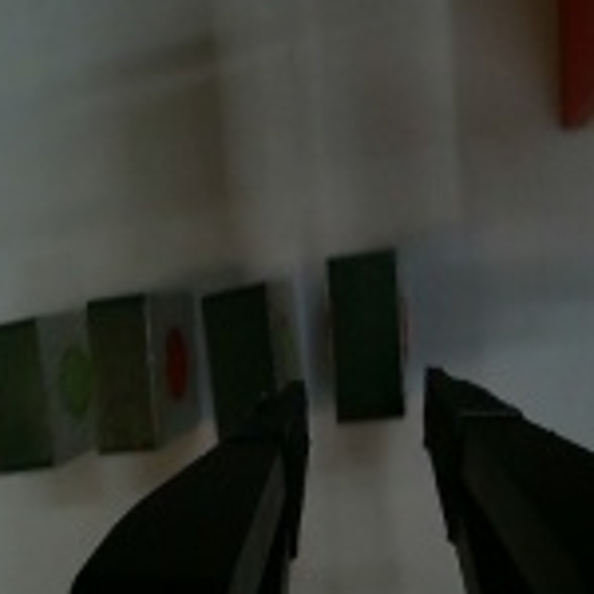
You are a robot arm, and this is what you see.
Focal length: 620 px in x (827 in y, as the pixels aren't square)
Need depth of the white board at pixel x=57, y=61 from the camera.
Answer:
It's 0.227 m away.
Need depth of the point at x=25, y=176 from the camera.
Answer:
It's 0.229 m away.
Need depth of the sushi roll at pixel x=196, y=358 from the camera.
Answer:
It's 0.215 m away.
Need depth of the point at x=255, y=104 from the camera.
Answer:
It's 0.214 m away.
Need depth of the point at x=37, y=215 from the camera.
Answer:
It's 0.229 m away.
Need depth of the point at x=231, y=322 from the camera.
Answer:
It's 0.192 m away.
